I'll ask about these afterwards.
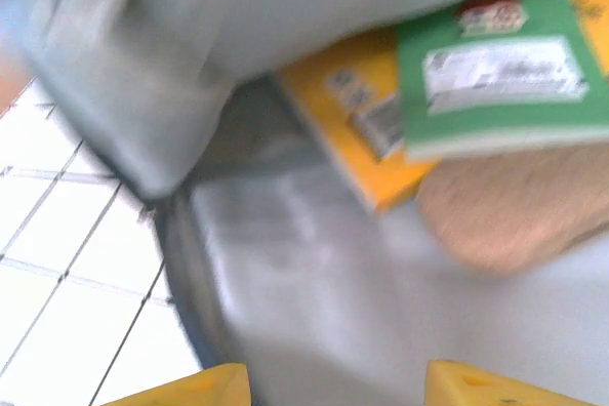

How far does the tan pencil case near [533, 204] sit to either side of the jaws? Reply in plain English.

80 mm to the right, more or less.

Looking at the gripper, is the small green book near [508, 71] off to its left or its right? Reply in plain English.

right

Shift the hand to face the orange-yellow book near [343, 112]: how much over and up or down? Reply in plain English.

6 mm to the right and 35 mm up, roughly.

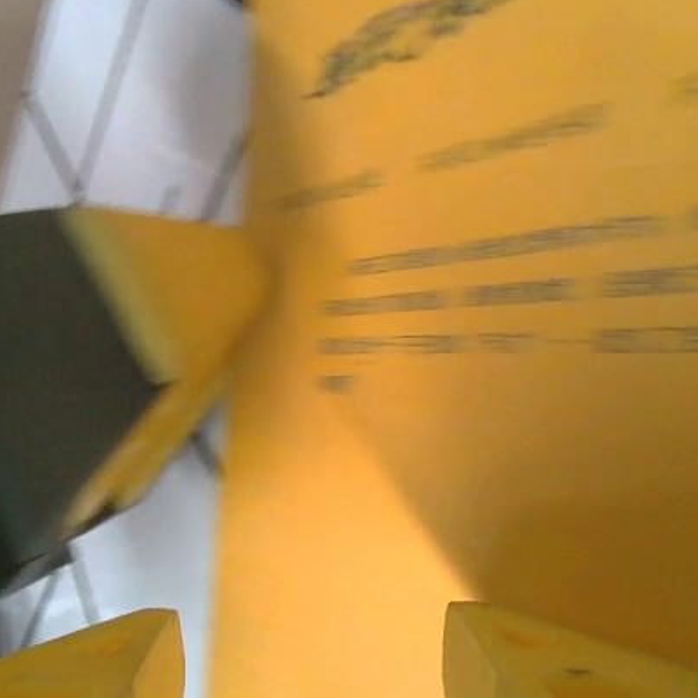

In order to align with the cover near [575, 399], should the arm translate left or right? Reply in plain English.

It's right for the cover near [575, 399].

